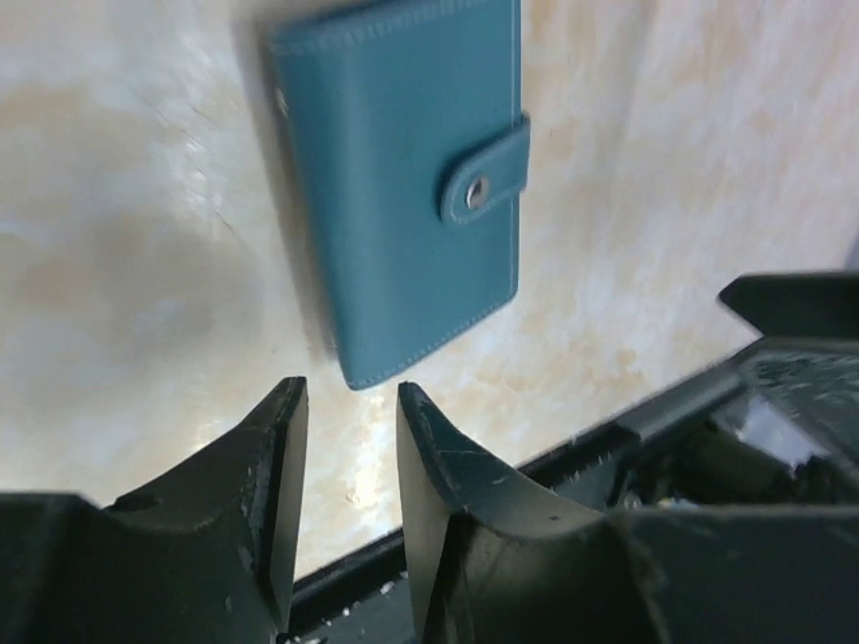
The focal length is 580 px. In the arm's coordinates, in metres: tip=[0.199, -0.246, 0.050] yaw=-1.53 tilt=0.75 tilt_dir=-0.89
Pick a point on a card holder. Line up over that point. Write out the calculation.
Card holder: pixel (395, 67)
Where the gripper would land: (274, 342)
Gap right in the image: about 0.024 m
Gap up in the image: about 0.077 m
Image right, in the arm's axes = (cos(yaw), sin(yaw)) = (cos(-1.53), sin(-1.53)) = (0.041, -0.999)
Image up, in the arm's axes = (-sin(yaw), cos(yaw)) = (0.999, 0.041)
Move = gap right * image right + gap up * image up = 0.024 * (0.041, -0.999) + 0.077 * (0.999, 0.041) = (0.078, -0.021) m
New position = tip + move = (0.199, -0.246) + (0.078, -0.021) = (0.277, -0.267) m
Distance to move = sqrt(0.078^2 + (-0.021)^2) = 0.081 m
Lined up before the move (within 0.02 m)? 0.081 >= 0.02, so no
